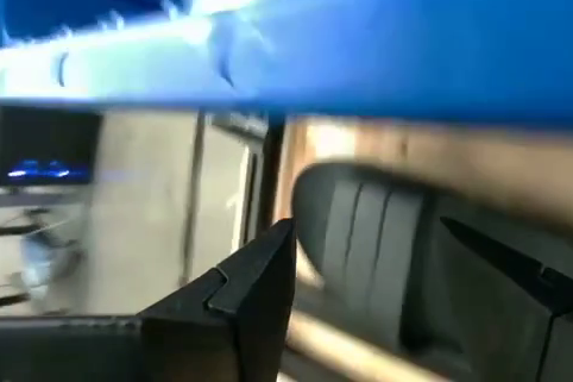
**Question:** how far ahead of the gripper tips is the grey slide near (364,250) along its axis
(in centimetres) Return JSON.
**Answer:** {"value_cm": 9.8}

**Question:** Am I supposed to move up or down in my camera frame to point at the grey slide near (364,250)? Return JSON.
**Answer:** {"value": "down"}

